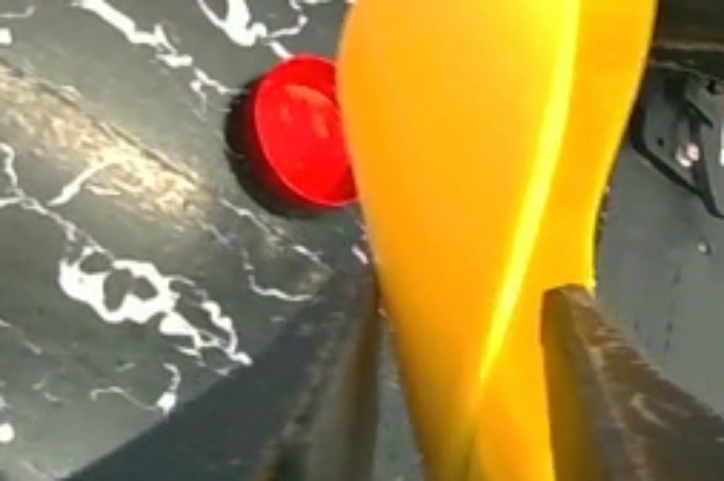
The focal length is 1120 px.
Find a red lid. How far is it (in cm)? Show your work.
Location: (299, 150)
Opposite edges: (283, 61), (308, 205)
Size in pixels = √((308 - 283)² + (205 - 61)²) = 146 px
Actual size ≈ 6.1 cm
Distance = focal length × actual size / size in pixels = 1120 × 6.1 / 146 = 46.8 cm
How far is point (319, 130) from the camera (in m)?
0.472
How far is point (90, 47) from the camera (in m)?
0.413
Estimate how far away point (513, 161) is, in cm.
13.9
